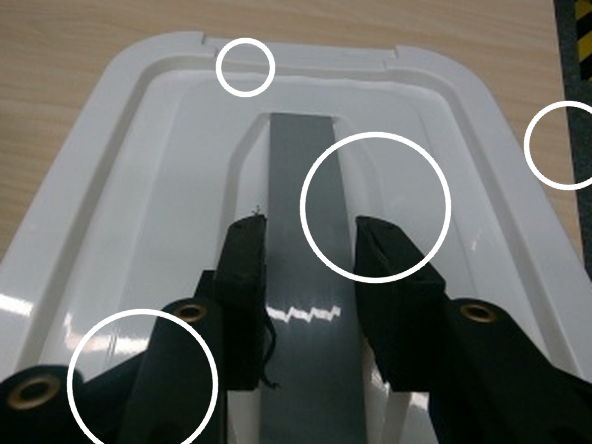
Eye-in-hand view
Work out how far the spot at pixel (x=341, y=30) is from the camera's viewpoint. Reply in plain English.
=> Maybe 26.8 centimetres.
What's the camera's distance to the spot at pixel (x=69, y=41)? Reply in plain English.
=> Somewhere near 25.7 centimetres.
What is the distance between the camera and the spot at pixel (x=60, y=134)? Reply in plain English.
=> Approximately 22.2 centimetres.
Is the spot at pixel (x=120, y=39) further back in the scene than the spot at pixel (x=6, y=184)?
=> Yes.
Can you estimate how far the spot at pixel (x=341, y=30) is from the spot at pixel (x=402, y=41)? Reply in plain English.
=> Straight line: 4.0 centimetres.
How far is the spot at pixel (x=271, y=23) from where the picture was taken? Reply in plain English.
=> Around 27.0 centimetres.
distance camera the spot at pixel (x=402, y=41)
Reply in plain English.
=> It's about 26.4 centimetres away.
